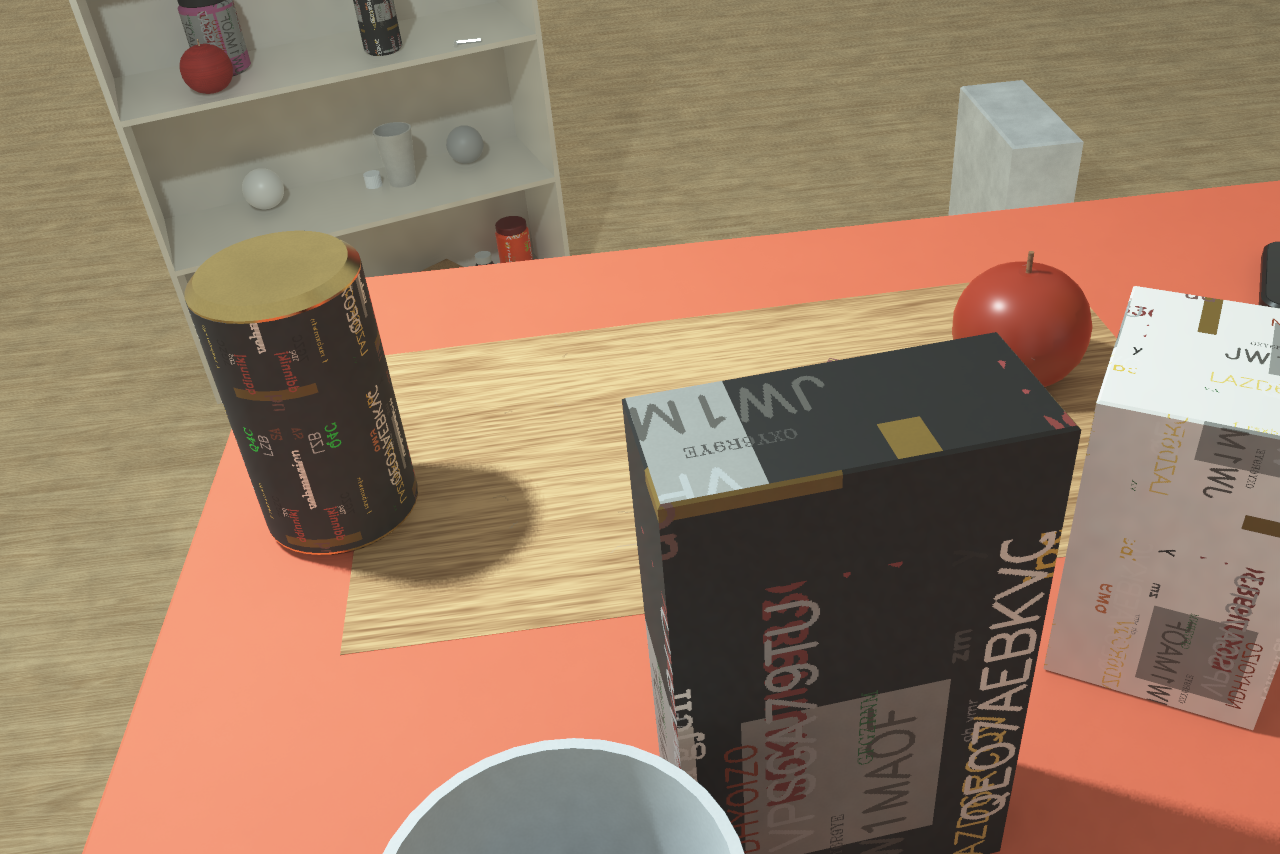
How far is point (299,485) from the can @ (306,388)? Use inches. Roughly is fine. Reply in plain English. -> About 2 in apart.
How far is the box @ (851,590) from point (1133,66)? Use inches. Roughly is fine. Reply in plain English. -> About 122 in apart.
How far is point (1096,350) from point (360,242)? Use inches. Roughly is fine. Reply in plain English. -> About 72 in apart.
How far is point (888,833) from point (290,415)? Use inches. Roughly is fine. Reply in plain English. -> About 10 in apart.
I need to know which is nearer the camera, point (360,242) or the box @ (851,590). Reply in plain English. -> the box @ (851,590)
